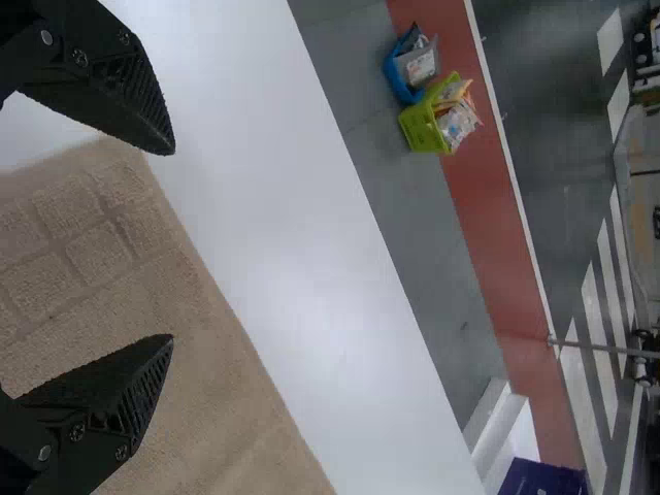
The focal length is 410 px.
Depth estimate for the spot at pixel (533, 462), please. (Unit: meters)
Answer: About 2.05 m
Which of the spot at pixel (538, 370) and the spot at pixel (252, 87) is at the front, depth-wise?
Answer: The spot at pixel (252, 87)
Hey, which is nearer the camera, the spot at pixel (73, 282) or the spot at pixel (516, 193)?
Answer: The spot at pixel (73, 282)
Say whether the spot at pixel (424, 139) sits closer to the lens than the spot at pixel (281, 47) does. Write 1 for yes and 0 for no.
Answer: 0
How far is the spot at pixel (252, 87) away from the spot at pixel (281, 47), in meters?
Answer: About 0.05 m
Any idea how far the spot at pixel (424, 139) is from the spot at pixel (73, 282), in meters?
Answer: About 1.77 m
